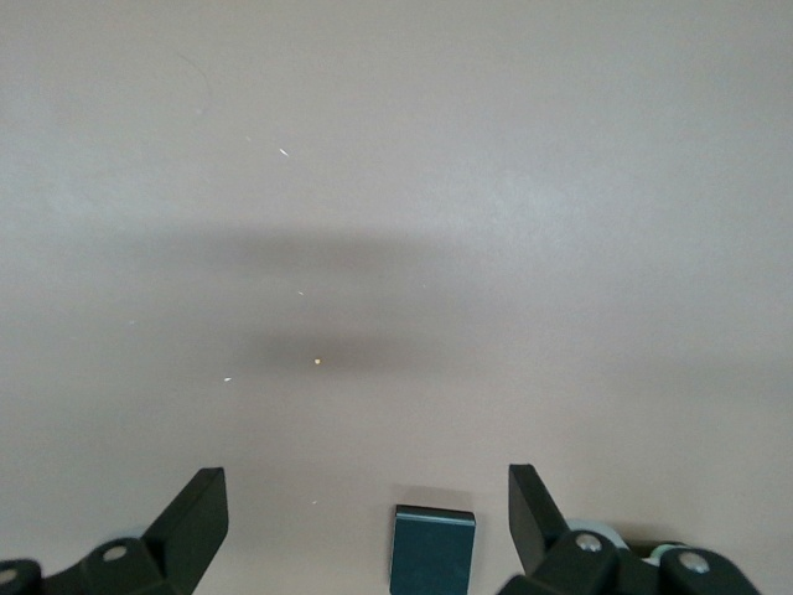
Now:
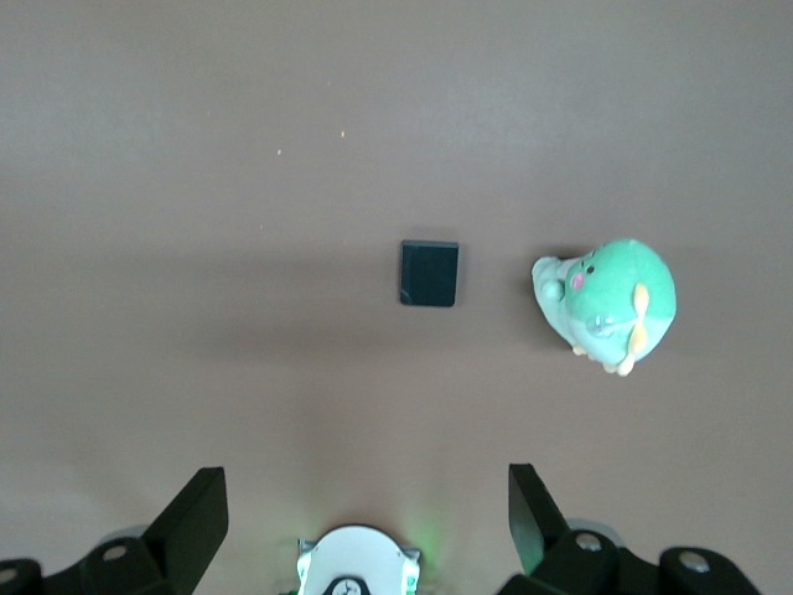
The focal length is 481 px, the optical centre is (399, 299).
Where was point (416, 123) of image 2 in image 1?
[421, 355]
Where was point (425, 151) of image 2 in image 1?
[432, 392]
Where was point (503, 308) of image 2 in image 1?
out of view
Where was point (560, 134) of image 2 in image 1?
[622, 379]
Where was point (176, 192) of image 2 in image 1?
[83, 424]
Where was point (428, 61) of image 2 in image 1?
[439, 275]
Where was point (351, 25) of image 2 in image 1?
[334, 223]
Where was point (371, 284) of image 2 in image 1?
[349, 559]
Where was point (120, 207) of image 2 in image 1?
[4, 439]
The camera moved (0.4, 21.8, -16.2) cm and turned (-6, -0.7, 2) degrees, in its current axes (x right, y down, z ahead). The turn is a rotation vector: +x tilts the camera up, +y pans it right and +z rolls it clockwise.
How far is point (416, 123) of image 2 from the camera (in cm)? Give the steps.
Same point in image 1: (421, 355)
Lens distortion: small
Without the rotation = (421, 355) rotated by (6, 0.7, -2) degrees = (428, 304)
Disparity in y = 304 - 123 = 181 px
Pixels from centre = 304 - 299 = 5 px
Depth = (focal length × move down - pixels from centre × move ahead) / disparity = (481 × 21.8 - 5 × (-16.2)) / 181 = (10485.8 - (-81)) / 181 = 10566.8 / 181 = 58.4 cm
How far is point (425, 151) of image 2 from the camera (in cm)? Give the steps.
Same point in image 1: (432, 392)
Lens distortion: small
Without the rotation = (432, 392) rotated by (6, 0.7, -2) degrees = (440, 339)
Disparity in y = 339 - 151 = 188 px
Pixels from centre = 339 - 299 = 40 px
Depth = (focal length × move down - pixels from centre × move ahead) / disparity = (481 × 21.8 - 40 × (-16.2)) / 188 = (10485.8 - (-648)) / 188 = 11133.8 / 188 = 59.2 cm
